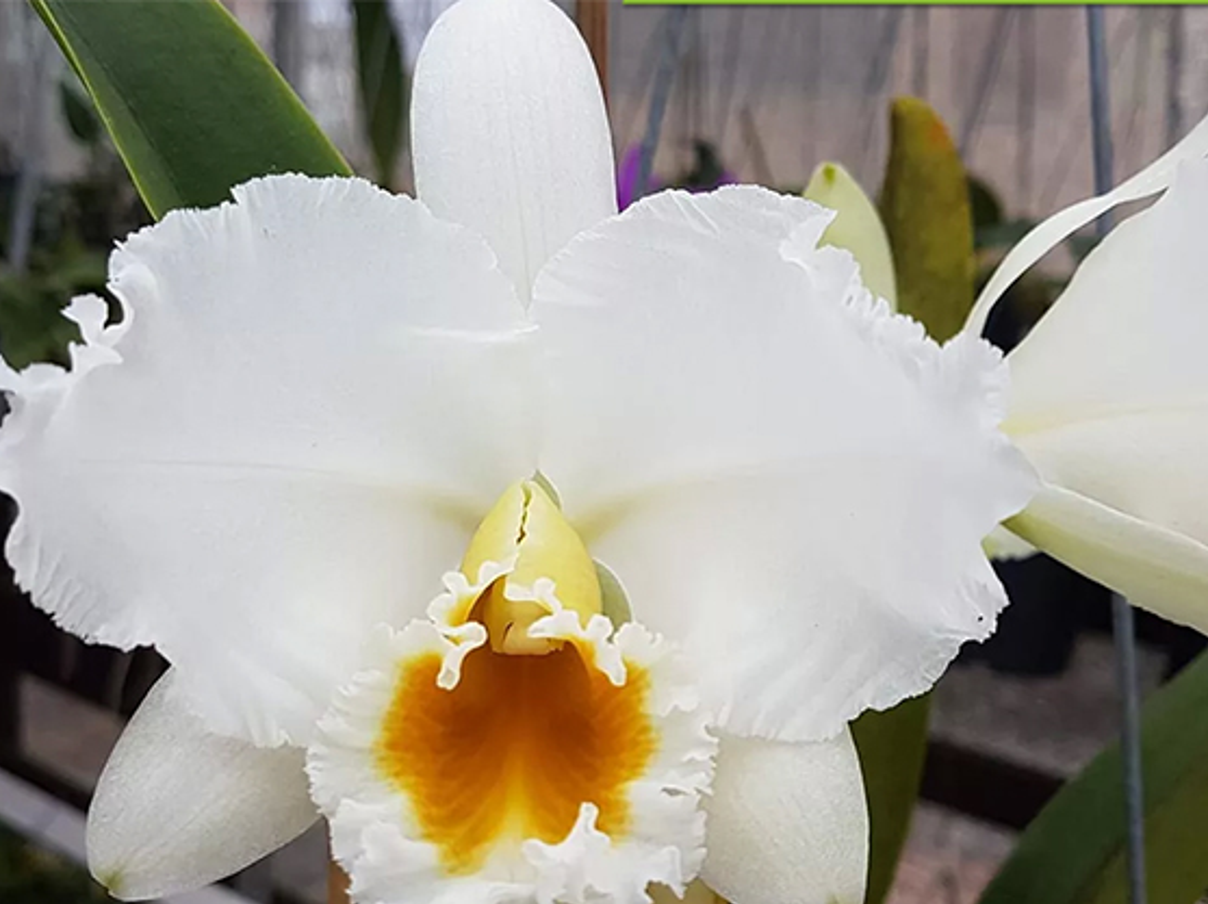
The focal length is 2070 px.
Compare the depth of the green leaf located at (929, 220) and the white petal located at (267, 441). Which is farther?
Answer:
The green leaf
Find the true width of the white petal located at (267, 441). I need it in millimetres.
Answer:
~78 millimetres
